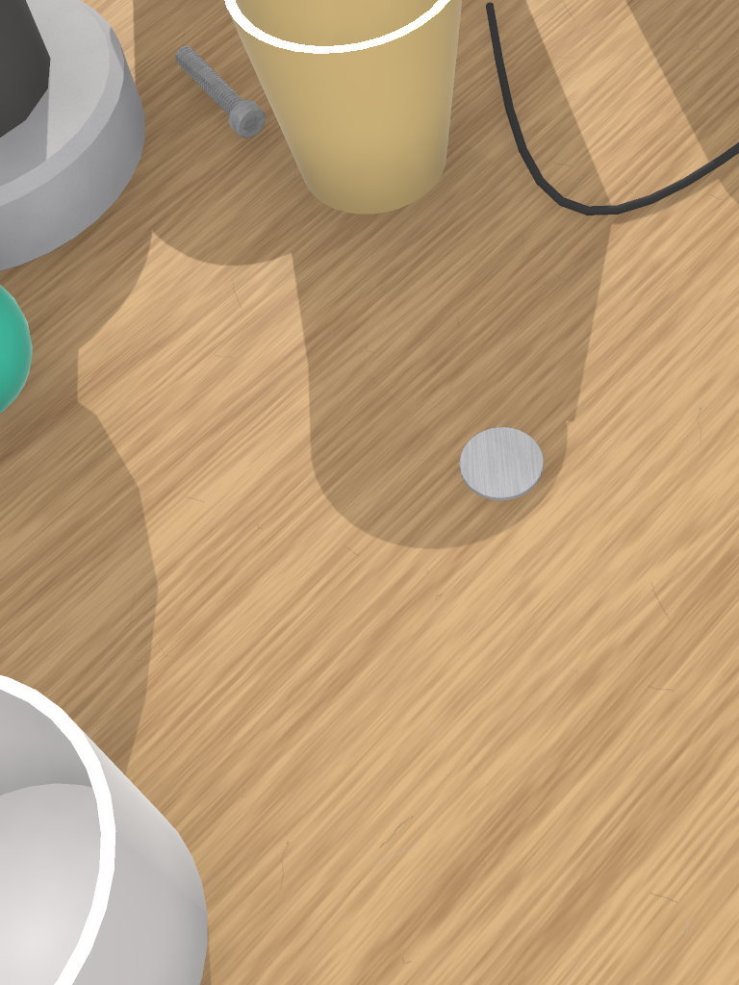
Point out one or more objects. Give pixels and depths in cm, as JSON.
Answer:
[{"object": "coin", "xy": [501, 464], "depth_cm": 36.2}]

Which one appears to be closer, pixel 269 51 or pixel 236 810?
pixel 236 810

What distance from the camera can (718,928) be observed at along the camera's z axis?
291 mm

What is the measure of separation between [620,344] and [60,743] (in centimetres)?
20.6

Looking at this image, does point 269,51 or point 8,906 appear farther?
point 269,51

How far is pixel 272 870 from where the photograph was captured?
1.021 feet

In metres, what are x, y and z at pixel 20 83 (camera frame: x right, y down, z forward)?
(-0.116, -0.136, 0.408)

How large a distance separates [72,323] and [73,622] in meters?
0.112

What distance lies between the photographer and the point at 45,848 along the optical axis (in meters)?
0.317

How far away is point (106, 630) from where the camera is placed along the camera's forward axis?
352 millimetres

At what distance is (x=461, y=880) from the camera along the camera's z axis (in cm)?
30.4

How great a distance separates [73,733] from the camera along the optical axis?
254 millimetres

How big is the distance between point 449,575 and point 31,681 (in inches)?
4.81

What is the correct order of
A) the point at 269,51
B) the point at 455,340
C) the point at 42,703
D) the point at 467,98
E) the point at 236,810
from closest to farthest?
1. the point at 42,703
2. the point at 236,810
3. the point at 269,51
4. the point at 455,340
5. the point at 467,98

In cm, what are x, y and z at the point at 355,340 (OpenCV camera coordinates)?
(-0.4, -4.9, 39.4)

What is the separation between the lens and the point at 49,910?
0.309 metres

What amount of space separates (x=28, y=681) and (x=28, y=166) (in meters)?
0.171

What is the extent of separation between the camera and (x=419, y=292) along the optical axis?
1.316 ft
